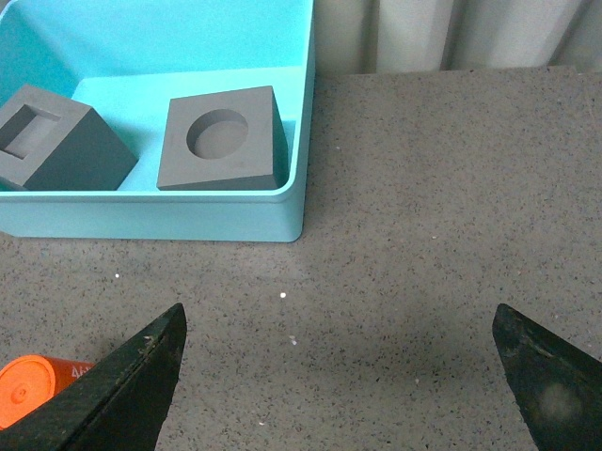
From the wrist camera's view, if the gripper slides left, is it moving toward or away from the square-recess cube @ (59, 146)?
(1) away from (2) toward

2

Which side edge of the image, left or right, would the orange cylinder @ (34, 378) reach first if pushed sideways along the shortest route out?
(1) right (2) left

2

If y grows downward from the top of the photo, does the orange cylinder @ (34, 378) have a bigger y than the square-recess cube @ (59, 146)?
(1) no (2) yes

2

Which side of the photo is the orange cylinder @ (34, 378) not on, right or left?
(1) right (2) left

1

